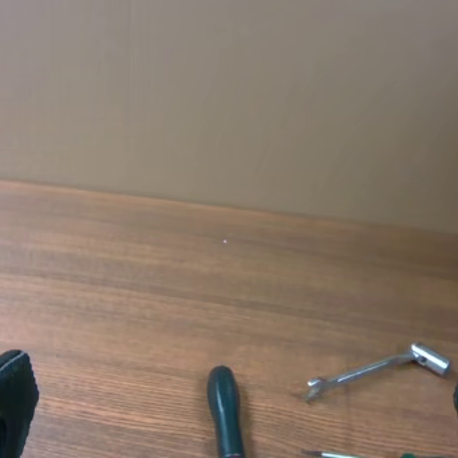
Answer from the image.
Q: What move do the gripper fingers need, in their own frame, to reach the green-handled screwdriver at pixel [224, 397]?
A: left 15 millimeters, down 169 millimeters, forward 150 millimeters
Q: Estimate the distance between the fingertips and the bare-metal L-shaped key.
A: 329 millimeters
